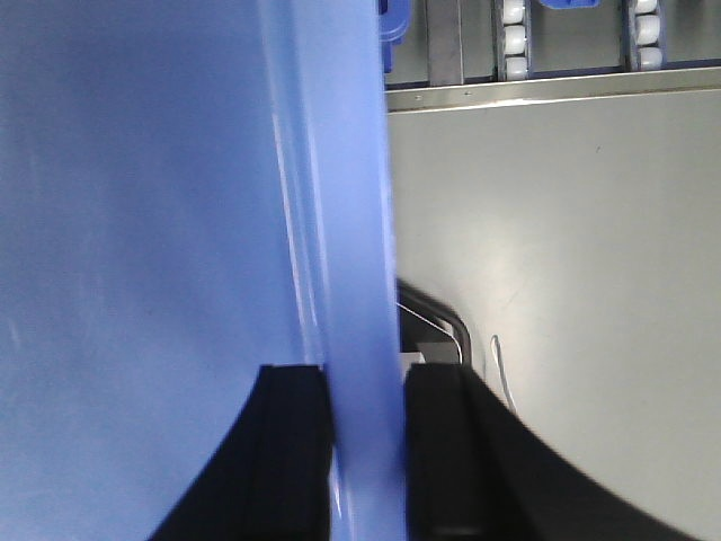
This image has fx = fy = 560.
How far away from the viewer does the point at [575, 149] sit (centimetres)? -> 94.5
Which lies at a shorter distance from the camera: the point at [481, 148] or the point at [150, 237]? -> point at [150, 237]
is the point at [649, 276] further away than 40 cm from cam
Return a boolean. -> True
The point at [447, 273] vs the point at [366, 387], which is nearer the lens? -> point at [366, 387]
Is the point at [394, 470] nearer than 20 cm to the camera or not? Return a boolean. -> True
